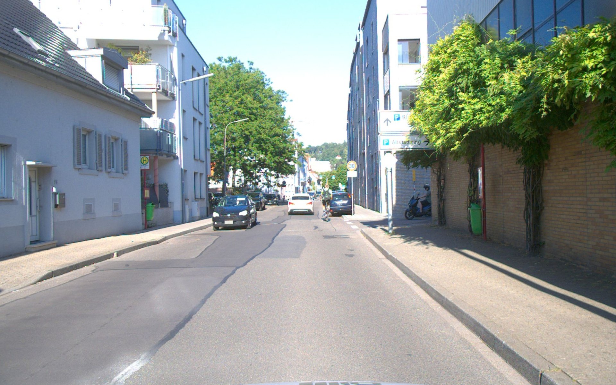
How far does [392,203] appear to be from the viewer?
30405 mm

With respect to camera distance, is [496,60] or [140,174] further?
[140,174]

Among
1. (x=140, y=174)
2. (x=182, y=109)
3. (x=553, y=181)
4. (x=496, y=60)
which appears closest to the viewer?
(x=496, y=60)

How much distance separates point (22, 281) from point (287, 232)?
36.1 feet

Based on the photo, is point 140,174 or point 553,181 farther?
point 140,174

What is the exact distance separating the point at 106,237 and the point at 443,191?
39.1 feet

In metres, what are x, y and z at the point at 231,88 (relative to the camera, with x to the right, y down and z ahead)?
(-8.83, -10.35, 55.79)

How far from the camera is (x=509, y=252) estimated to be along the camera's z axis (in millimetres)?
10790

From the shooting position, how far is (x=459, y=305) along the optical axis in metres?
6.75

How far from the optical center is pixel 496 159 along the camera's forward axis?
12937 mm

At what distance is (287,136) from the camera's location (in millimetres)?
62827

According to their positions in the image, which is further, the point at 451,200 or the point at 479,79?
the point at 451,200

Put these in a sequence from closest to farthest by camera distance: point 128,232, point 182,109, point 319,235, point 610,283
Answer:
point 610,283, point 319,235, point 128,232, point 182,109

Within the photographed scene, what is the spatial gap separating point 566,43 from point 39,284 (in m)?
9.64

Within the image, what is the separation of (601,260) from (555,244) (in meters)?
1.62

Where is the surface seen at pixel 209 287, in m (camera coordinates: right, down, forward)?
(-1.76, 1.60, 8.85)

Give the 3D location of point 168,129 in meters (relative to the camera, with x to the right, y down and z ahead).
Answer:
(-7.17, -2.86, 25.80)

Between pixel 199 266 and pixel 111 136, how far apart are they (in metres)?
9.08

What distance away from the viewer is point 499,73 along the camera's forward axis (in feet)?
27.3

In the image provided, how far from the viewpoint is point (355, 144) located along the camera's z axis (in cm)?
5454

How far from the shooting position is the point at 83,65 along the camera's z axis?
58.8 ft

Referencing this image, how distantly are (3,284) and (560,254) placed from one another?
1055cm

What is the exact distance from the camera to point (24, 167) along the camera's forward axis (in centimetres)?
1325
